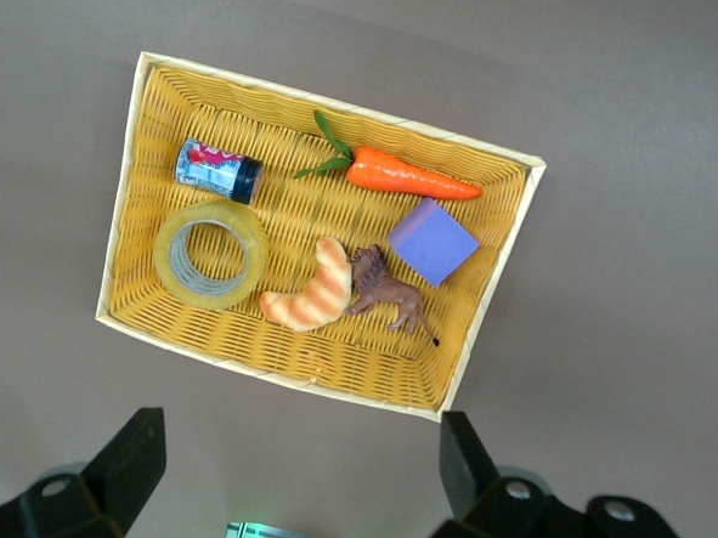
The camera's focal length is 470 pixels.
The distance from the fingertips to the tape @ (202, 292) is 13.8 inches.
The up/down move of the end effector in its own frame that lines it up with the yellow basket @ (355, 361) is 4.2 inches down.
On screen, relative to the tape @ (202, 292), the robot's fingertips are lower.
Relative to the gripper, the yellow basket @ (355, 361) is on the right.
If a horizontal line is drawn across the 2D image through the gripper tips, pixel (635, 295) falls above it.
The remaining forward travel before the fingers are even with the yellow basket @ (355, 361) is 14.0 inches.
